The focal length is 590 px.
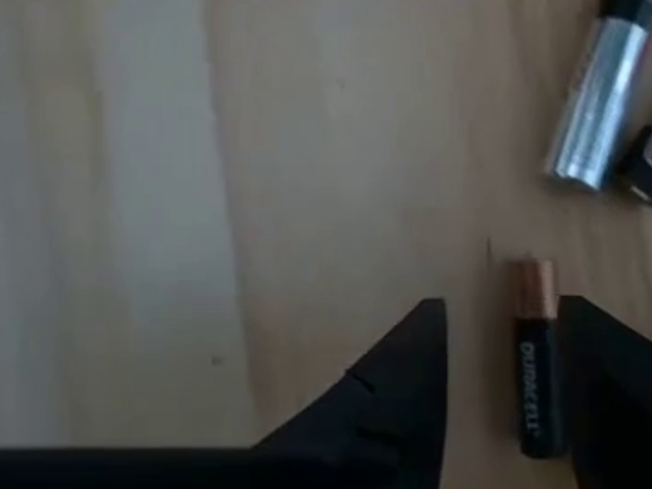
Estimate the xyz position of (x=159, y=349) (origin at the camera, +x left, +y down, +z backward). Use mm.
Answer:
(34, 22, -133)

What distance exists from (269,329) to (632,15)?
0.335 feet

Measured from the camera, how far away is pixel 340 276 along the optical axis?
0.131 metres

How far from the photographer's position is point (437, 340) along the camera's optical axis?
85mm

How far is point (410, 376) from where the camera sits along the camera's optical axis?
73 mm

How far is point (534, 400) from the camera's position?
0.122m

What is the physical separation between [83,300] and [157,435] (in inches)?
1.27

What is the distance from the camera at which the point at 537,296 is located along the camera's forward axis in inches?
4.85

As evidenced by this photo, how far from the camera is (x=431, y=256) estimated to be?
0.129 m

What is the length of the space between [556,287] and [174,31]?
99mm

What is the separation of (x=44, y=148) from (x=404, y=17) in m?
0.081

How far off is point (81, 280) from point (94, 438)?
0.033 metres

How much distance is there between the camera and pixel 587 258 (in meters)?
0.127

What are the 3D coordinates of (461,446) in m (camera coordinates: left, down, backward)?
(-0.030, 0.044, -0.130)

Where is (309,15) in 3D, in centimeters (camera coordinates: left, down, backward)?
(0.3, -5.0, -13.0)

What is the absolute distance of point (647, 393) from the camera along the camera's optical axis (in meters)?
0.063

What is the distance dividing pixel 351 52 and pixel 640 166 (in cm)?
6.7

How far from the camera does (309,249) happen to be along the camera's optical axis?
13.1 centimetres
